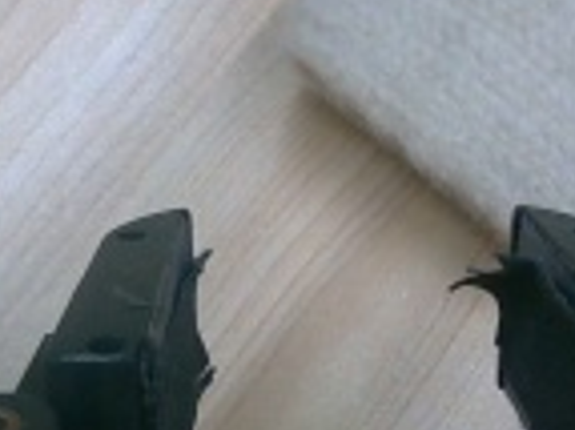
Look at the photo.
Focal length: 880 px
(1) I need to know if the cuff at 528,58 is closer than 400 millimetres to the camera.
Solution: Yes
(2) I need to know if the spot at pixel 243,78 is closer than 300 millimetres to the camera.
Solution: Yes
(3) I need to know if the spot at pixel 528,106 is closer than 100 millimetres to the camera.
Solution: No
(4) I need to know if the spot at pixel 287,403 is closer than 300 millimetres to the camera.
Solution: Yes
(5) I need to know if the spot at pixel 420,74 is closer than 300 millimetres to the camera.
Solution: Yes
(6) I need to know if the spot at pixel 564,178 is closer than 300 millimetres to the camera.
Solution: Yes
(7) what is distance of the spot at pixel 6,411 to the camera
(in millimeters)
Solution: 75
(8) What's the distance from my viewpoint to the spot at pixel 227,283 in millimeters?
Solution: 163
